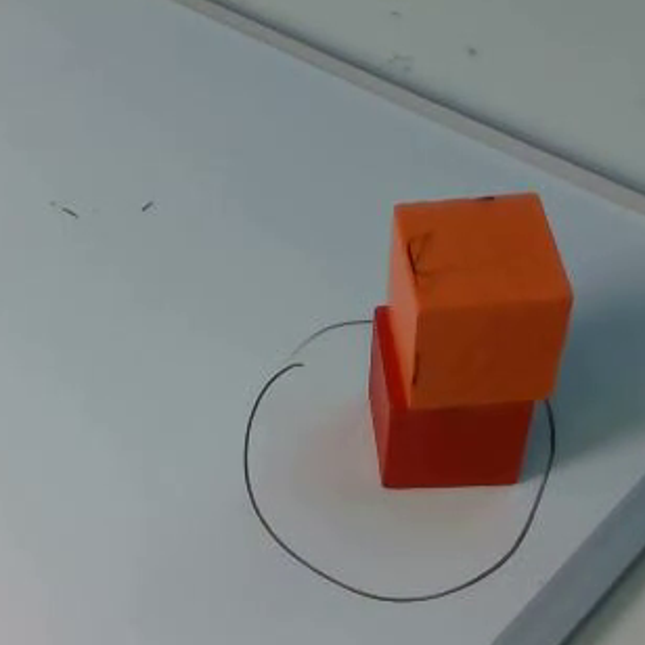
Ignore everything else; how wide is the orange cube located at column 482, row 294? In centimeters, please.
Approx. 6.2 cm.
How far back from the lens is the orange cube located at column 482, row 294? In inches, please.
Approx. 16.3 in.
